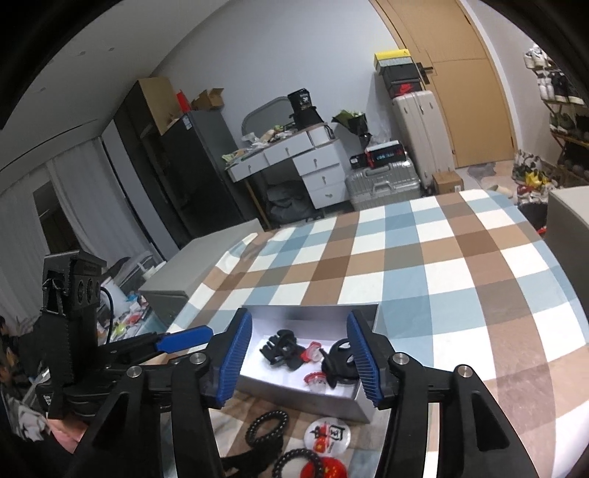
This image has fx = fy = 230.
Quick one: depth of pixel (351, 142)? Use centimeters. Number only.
177.9

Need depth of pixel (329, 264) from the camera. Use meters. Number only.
0.410

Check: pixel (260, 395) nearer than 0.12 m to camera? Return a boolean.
False

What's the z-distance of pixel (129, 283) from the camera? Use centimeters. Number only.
130.4

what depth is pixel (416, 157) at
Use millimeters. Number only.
1304

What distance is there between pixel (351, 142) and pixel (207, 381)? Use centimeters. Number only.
205.5

